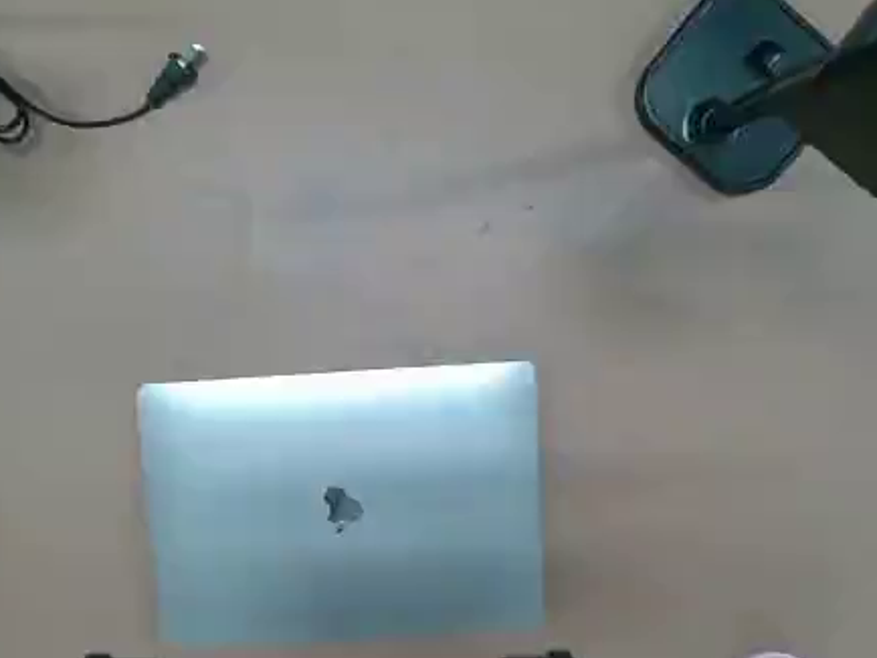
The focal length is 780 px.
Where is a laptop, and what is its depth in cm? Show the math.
Location: (332, 505)
Opposite edges: (148, 518), (539, 494)
Apparent size = √((539 - 148)² + (518 - 494)²) = 392 px
True size ≈ 30.6 cm
Distance from the camera = focal length · true size / apparent size = 780 · 30.6 / 392 = 60.9 cm
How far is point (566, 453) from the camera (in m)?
0.611
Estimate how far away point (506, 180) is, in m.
0.584
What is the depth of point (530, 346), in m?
0.600
